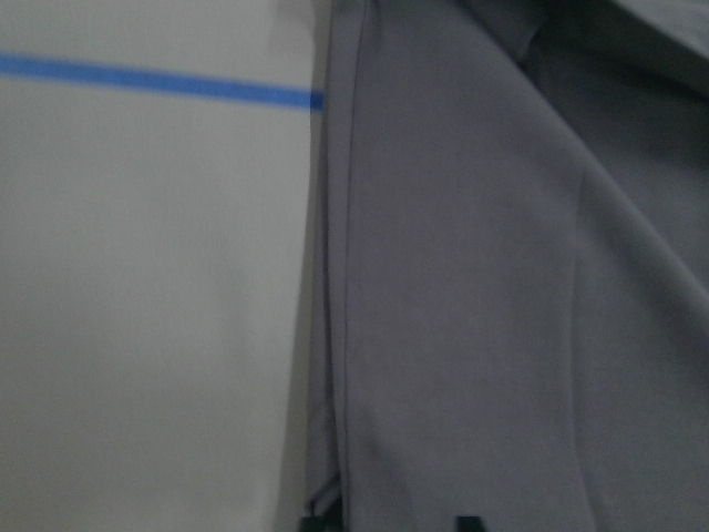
Estimate the camera's range to the spot at pixel (165,287). Answer: 7.8 in
Estimate the camera's range to the spot at pixel (280,182). Answer: 8.5 in
Estimate the camera's range to the spot at pixel (95,116). Answer: 8.1 in
Estimate the camera's range to the spot at pixel (551,39). Answer: 10.0 in
